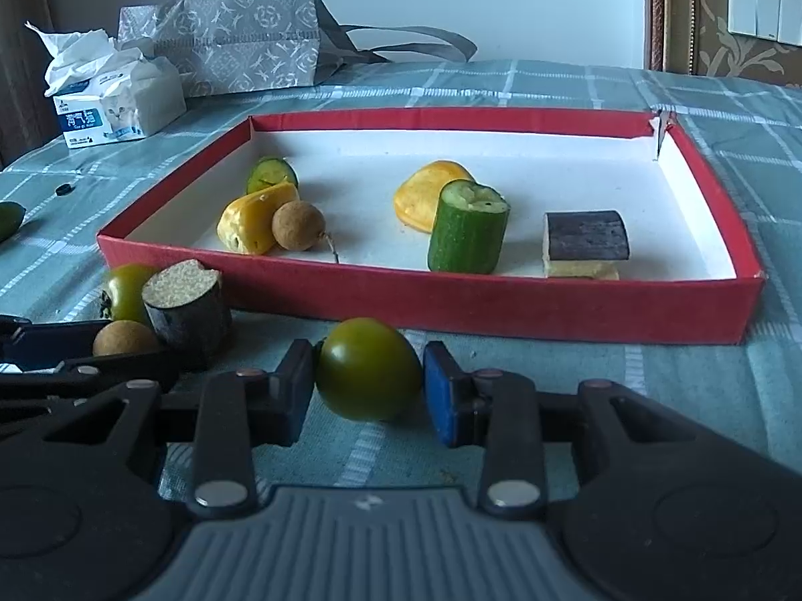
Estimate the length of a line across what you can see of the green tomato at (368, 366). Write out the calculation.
True size ~ 3.0 cm
Endpoints: (368, 318), (368, 421)
Size in pixels = 421 - 318 = 103 px
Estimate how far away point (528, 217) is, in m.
0.269
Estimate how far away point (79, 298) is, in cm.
25.1
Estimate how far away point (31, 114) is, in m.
0.912
